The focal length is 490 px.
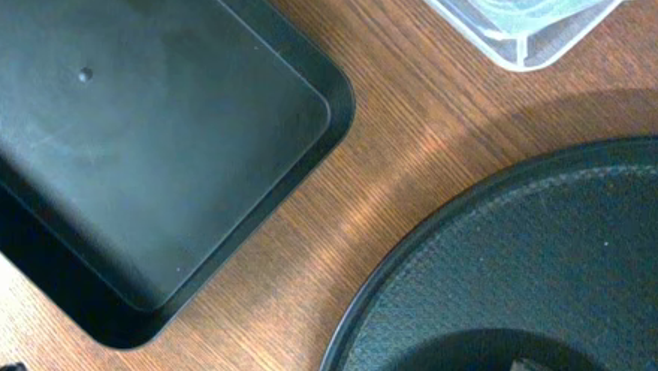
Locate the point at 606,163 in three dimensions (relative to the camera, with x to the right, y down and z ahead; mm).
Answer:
(150, -11, 282)

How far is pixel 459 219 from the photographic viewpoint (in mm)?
281

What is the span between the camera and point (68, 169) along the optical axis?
27.2 cm

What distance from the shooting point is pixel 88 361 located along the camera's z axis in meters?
0.278

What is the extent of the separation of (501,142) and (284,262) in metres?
0.140

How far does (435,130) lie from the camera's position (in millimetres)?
284

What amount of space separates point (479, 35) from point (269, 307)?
0.631ft

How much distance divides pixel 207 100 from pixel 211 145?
25 mm

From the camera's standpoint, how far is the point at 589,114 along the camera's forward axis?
0.288 meters

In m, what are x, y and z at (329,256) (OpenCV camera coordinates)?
(0.000, 0.042, 0.283)

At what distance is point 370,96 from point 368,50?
2.6cm

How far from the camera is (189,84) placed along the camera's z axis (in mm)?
273

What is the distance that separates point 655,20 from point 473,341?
7.93 inches

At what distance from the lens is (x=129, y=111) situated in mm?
272

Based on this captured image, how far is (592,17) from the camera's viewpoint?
282 millimetres

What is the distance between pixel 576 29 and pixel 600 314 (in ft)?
0.522

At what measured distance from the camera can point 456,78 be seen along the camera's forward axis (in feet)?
0.930

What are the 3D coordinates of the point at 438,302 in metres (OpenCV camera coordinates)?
(0.062, 0.068, 0.284)
